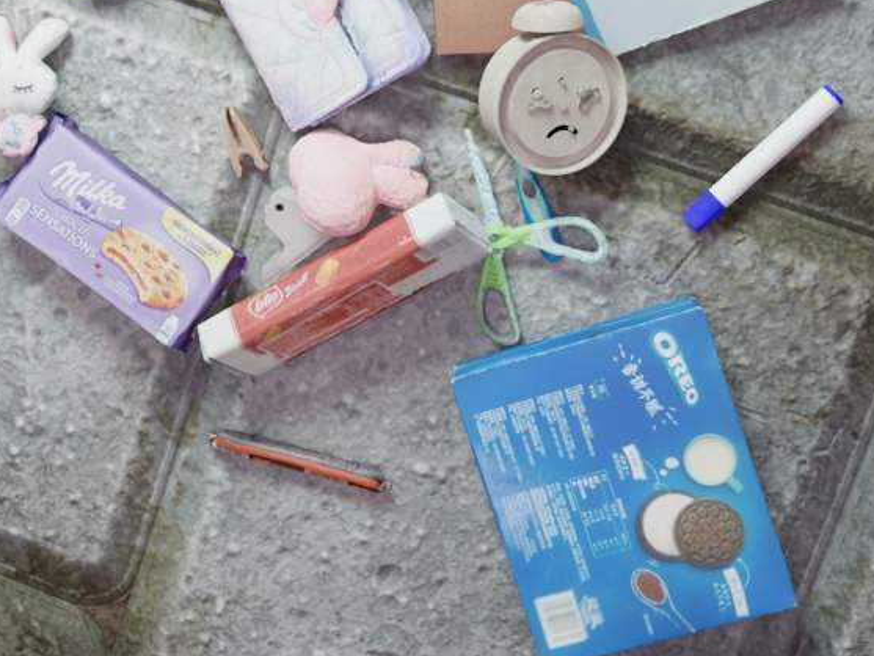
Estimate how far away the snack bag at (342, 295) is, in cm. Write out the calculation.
Edges: (204, 358), (475, 219)
True size parallel to the image plane ~ 23.0 cm
Size in pixels = sqrt((475 - 204)**2 + (358 - 219)**2) = 305 px
Focal length ~ 1440 px
Distance = focal length * true size / size in pixels = 1440 * 23.0 / 305 = 108.6 cm
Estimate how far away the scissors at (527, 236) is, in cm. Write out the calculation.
Edges: (465, 127), (512, 346)
True size parallel to the image plane ~ 17.0 cm
Size in pixels = sqrt((512 - 465)**2 + (346 - 127)**2) = 224 px
Distance = focal length * true size / size in pixels = 1440 * 17.0 / 224 = 109.3 cm
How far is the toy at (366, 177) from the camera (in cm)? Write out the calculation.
Edges: (289, 183), (428, 183)
True size parallel to the image plane ~ 10.4 cm
Size in pixels = 428 - 289 = 139 px
Distance = focal length * true size / size in pixels = 1440 * 10.4 / 139 = 107.7 cm
